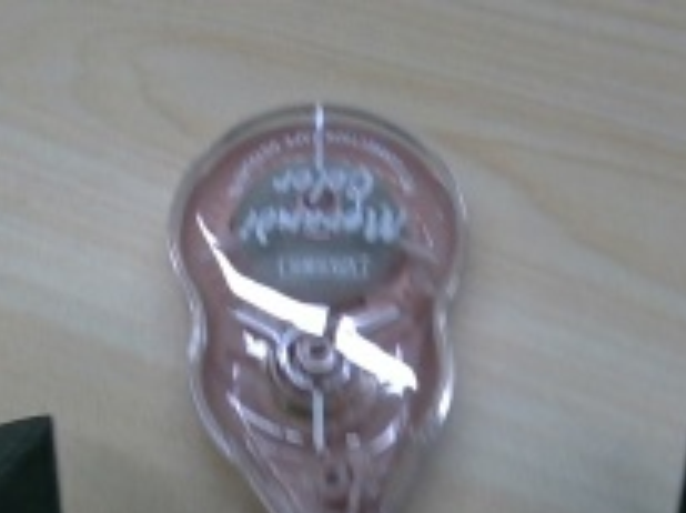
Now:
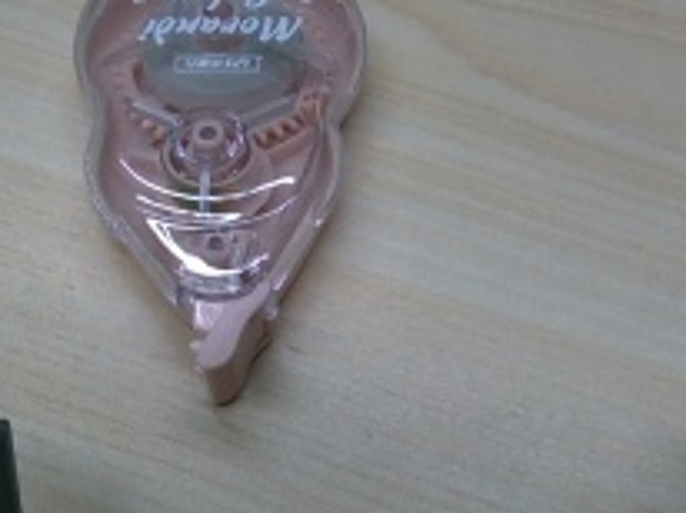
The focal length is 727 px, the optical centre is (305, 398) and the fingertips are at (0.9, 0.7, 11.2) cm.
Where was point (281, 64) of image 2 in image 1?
[383, 256]
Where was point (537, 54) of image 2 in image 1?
[633, 220]
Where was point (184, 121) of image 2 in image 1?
[293, 336]
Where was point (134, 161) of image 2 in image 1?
[240, 370]
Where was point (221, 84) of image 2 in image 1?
[328, 291]
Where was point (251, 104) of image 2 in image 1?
[358, 311]
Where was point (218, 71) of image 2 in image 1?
[325, 278]
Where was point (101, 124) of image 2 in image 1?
[205, 330]
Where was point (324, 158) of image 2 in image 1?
[432, 364]
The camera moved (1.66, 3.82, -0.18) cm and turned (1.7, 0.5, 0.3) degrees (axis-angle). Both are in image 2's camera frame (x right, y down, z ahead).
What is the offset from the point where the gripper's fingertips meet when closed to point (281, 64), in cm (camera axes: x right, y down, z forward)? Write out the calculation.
Match in image 1: (383, 256)
Lens distortion: small
Without the rotation = (383, 256) rotated by (-1.7, -0.5, -0.3) degrees = (376, 278)
Parallax in y = 278 - 64 = 214 px
Pixels from centre = 278 - 398 = -120 px
Depth = (focal length * move down - pixels from centre * move ahead) / parallax = (727 * 3.82 - (-120) * (-0.18)) / 214 = (2777.14 - 21.6) / 214 = 2755.54 / 214 = 12.9 cm
Right of the camera = (x - centre x) * depth / focal length = (281 - 305) * 12.9 / 727 = -0.4 cm
Down from the camera = (y - centre y) * depth / focal length = (64 - 398) * 12.9 / 727 = -5.9 cm
From the fingertips = (right, down, depth) - fingertips = (-0.4, -5.9, 12.9) - (0.9, 0.7, 11.2) = (-1.3, -6.6, 1.7) cm
Between the fingers? no
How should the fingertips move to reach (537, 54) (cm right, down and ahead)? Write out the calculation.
Match in image 1: (633, 220)
Lens distortion: small
Without the rotation = (633, 220) rotated by (-1.7, -0.5, -0.3) degrees = (622, 242)
Parallax in y = 242 - 54 = 188 px
Pixels from centre = 242 - 398 = -156 px
Depth = (focal length * move down - pixels from centre * move ahead) / parallax = (727 * 3.82 - (-156) * (-0.18)) / 188 = (2777.14 - 28.08) / 188 = 2749.06 / 188 = 14.6 cm
Right of the camera = (x - centre x) * depth / focal length = (537 - 305) * 14.6 / 727 = 4.7 cm
Down from the camera = (y - centre y) * depth / focal length = (54 - 398) * 14.6 / 727 = -6.9 cm
From the fingertips = (right, down, depth) - fingertips = (4.7, -6.9, 14.6) - (0.9, 0.7, 11.2) = (3.8, -7.6, 3.4) cm
Between the fingers? no
